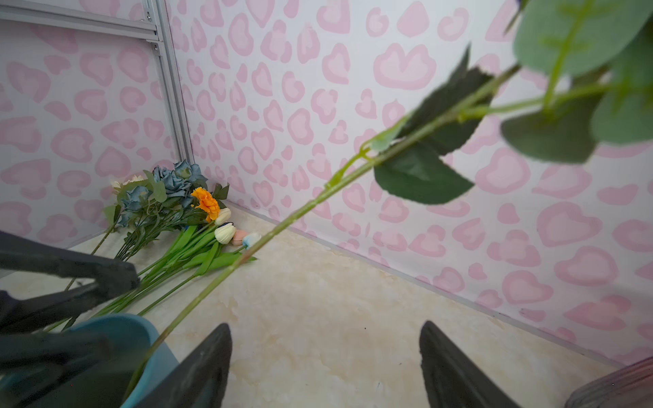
* **the surface at x=518, y=347 z-depth:** 38.4 centimeters
* **the surface at x=532, y=372 depth from viewpoint:** 35.2 centimeters
* **farther of the surface at x=496, y=35 and the surface at x=347, y=85:** the surface at x=347, y=85
* **the surface at x=383, y=322 observed depth:** 40.1 centimeters
